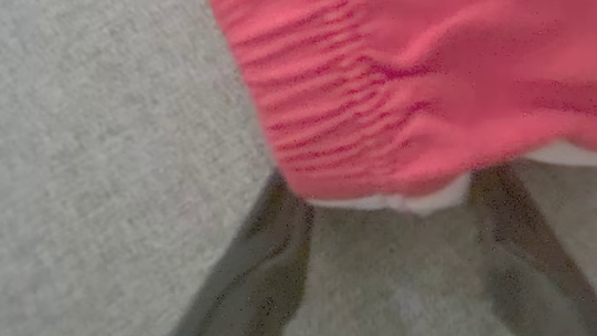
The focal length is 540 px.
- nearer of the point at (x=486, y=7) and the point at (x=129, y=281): the point at (x=486, y=7)
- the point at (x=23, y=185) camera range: 11.7 cm
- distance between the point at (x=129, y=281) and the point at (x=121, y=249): 0.6 cm
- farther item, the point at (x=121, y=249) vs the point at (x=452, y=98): the point at (x=121, y=249)
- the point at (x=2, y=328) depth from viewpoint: 10.6 cm
